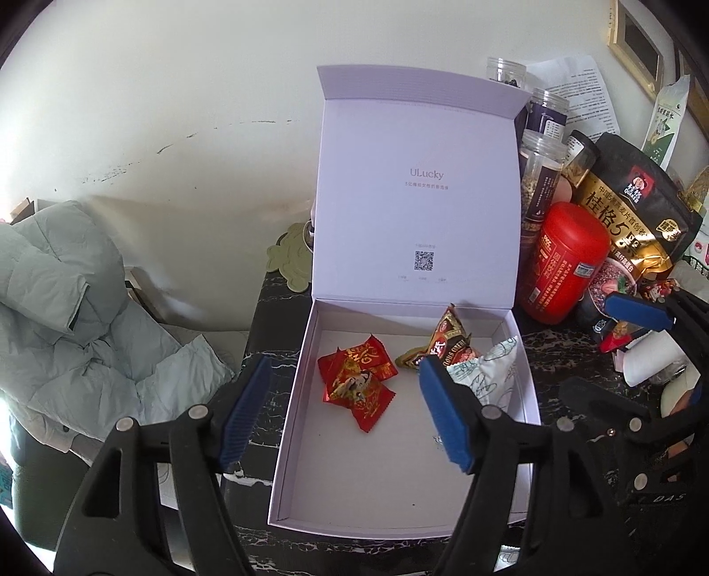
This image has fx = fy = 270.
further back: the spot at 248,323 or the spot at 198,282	spot at 248,323
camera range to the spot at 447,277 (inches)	11
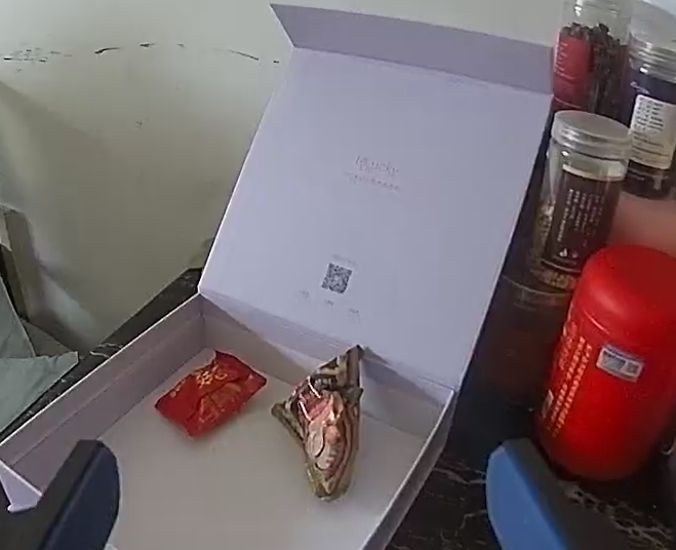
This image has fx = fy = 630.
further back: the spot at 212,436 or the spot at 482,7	spot at 482,7
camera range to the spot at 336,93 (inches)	20
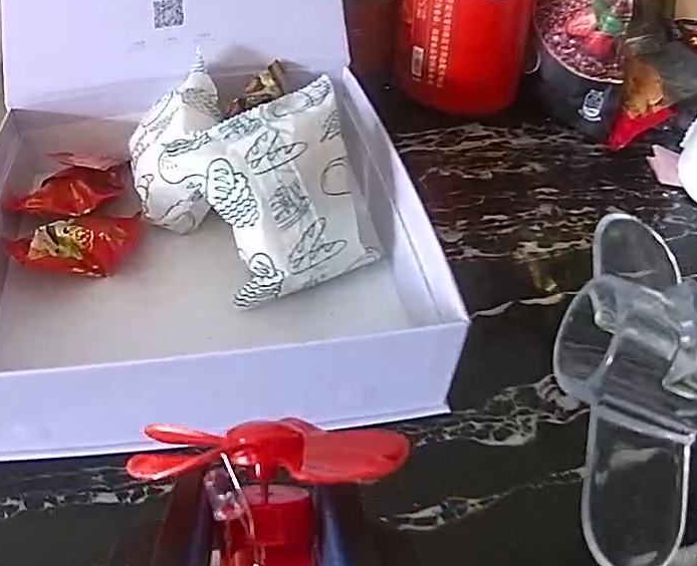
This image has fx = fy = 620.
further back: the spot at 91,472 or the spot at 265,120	spot at 265,120
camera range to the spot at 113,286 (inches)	12
